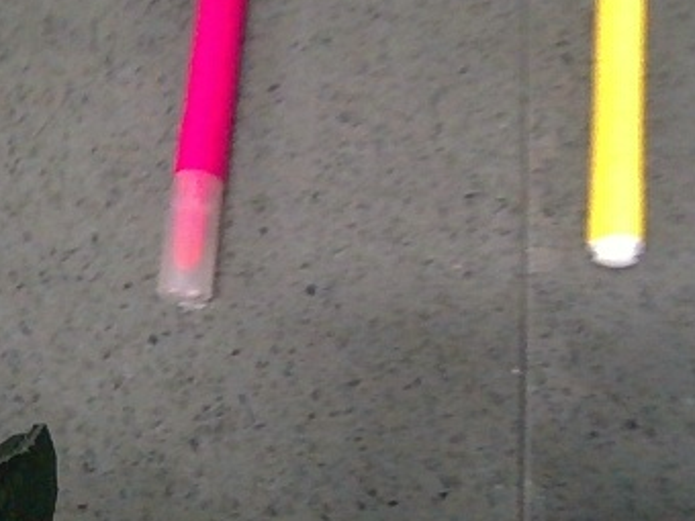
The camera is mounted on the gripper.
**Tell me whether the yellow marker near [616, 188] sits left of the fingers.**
No.

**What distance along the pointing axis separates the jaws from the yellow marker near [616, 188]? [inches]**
5.6 in.

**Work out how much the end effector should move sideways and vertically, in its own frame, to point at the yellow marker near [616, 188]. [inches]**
Right: 3.1 in / down: 0.9 in.

